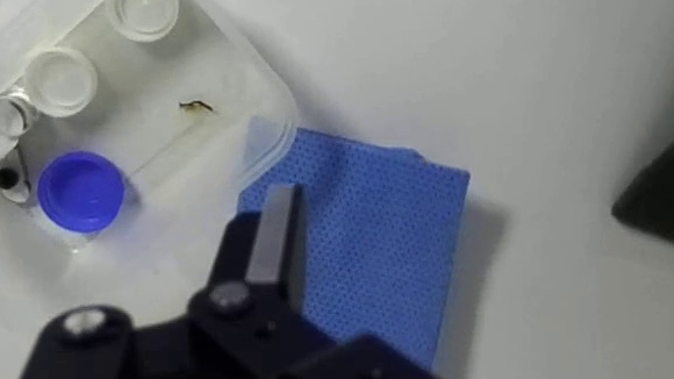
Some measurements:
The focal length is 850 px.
Q: What distance is the spot at pixel 18,304 from the camera at?
A: 44.7 cm
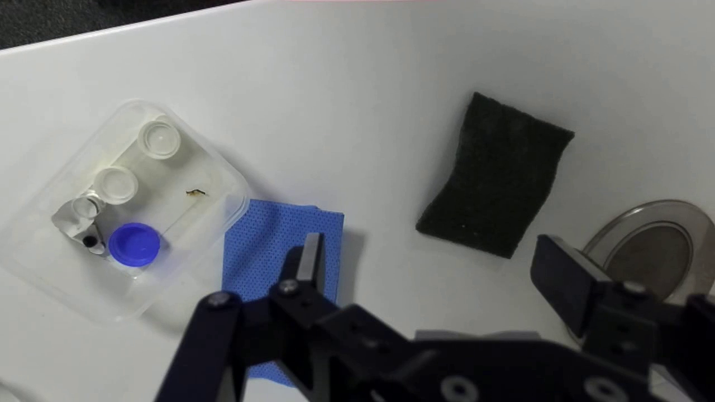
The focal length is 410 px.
Q: What distance is the spot at pixel 158,248 from the camera at?
A: 37.2 cm
